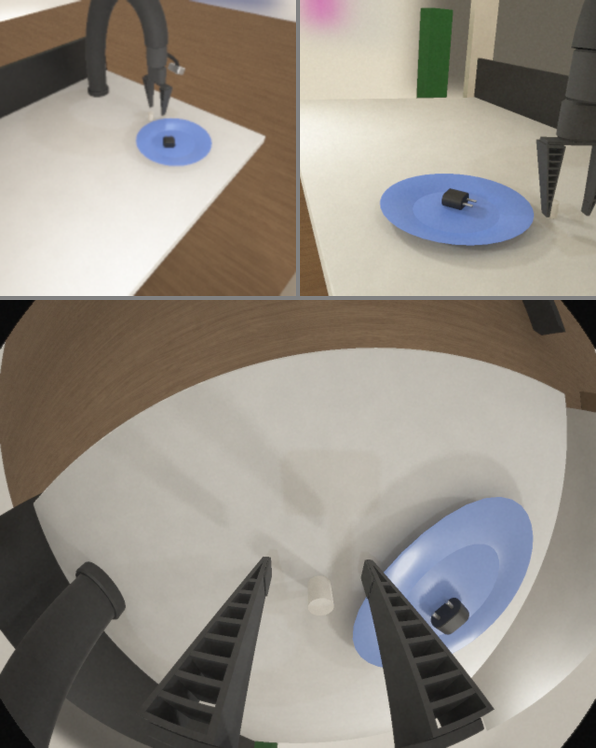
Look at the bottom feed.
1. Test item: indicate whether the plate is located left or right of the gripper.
Right
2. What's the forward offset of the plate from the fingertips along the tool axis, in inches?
Approx. 0.8 in
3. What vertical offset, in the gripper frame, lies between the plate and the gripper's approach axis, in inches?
Down by 0.8 in
